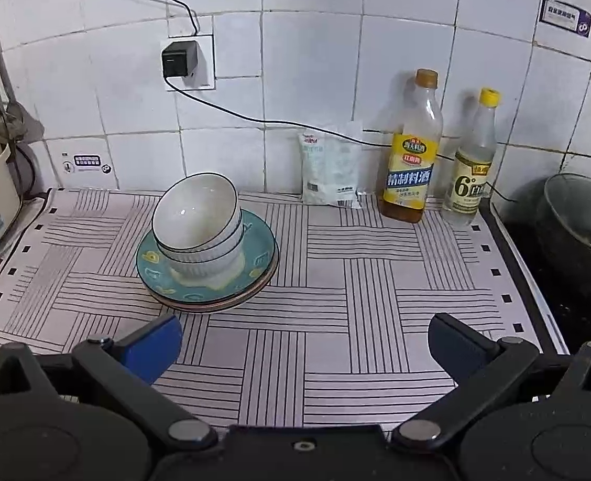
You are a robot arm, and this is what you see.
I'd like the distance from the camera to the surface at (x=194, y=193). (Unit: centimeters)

Roughly 51.2 centimeters.

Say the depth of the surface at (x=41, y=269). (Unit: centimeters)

Approximately 57.1 centimeters.

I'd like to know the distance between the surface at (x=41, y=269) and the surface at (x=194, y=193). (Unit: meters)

The distance is about 0.333 meters.

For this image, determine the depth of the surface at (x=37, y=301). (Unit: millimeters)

Somewhere near 509 millimeters.

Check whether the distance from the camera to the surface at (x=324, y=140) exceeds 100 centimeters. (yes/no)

no

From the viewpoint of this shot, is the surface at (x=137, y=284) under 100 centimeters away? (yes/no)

yes

